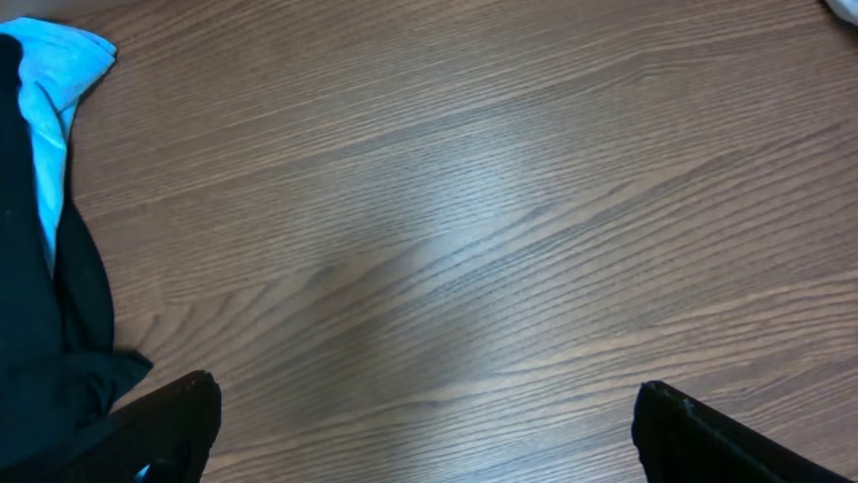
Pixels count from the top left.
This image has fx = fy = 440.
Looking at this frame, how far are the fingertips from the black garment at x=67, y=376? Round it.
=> ~35cm
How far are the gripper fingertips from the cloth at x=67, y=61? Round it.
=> ~42cm
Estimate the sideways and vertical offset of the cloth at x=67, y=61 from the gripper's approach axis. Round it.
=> 29cm to the left and 5cm up
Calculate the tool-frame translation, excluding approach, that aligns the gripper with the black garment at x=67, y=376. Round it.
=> 27cm to the left and 15cm down
